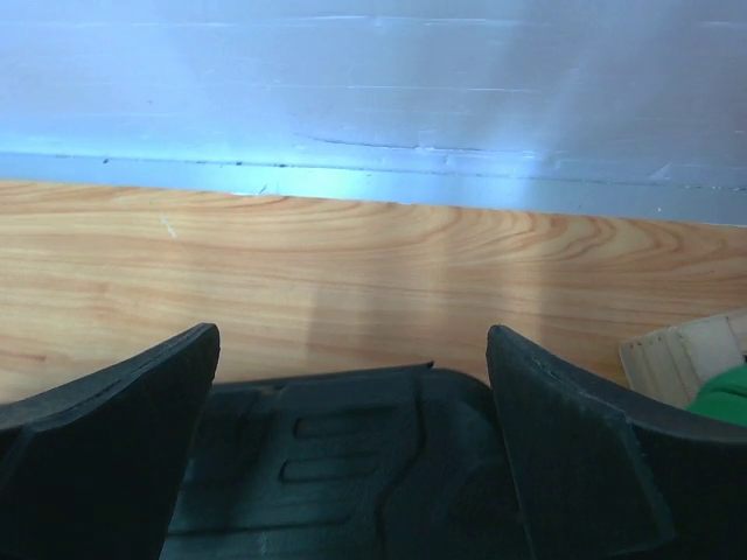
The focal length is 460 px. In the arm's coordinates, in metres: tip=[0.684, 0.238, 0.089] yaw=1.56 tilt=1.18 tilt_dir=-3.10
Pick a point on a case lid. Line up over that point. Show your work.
Case lid: at (351, 467)
Where the gripper would land: (370, 359)
Error right in the picture ≈ 0.002 m
Error up in the picture ≈ -0.039 m
Picture right, in the arm's axes = (cos(yaw), sin(yaw)) = (cos(1.56), sin(1.56)) = (0.011, 1.000)
Picture up, in the arm's axes = (-sin(yaw), cos(yaw)) = (-1.000, 0.011)
Move = error right × picture right + error up × picture up = 0.002 × (0.011, 1.000) + (-0.039) × (-1.000, 0.011) = (0.039, 0.002) m
Goal = tip + move = (0.684, 0.238) + (0.039, 0.002) = (0.723, 0.240) m
Distance to move = √(0.039² + 0.002²) = 0.039 m
Lined up before the move (within 0.02 m)? 0.039 ≥ 0.02, so no
